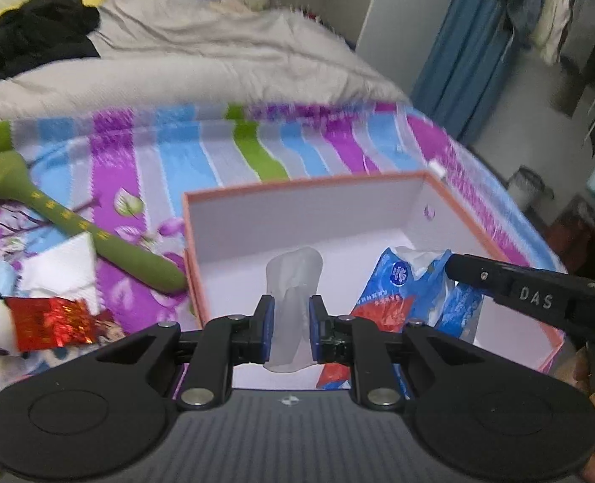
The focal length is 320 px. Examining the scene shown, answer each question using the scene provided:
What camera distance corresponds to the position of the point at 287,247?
16.42 inches

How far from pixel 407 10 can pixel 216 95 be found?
1721mm

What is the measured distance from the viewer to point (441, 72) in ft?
6.252

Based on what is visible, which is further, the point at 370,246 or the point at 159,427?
the point at 370,246

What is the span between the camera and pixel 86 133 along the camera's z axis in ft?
1.416

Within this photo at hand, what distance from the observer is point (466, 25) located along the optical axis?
157.6 cm

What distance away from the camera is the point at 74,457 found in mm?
35

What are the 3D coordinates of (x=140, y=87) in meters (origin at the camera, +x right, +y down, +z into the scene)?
(-0.285, -0.277, 0.474)

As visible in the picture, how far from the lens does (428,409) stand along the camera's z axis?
0.054 meters

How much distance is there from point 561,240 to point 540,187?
0.550 m

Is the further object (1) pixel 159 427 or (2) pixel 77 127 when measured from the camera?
(2) pixel 77 127

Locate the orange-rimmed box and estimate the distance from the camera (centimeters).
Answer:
(482, 235), 35.0 centimeters

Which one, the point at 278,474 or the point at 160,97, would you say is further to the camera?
the point at 160,97

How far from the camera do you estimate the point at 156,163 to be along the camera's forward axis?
0.457 metres

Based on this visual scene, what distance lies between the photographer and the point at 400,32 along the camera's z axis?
1.615m

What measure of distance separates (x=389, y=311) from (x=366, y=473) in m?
0.192

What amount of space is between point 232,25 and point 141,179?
0.632m

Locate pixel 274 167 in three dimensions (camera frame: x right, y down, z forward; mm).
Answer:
(-38, -124, 519)
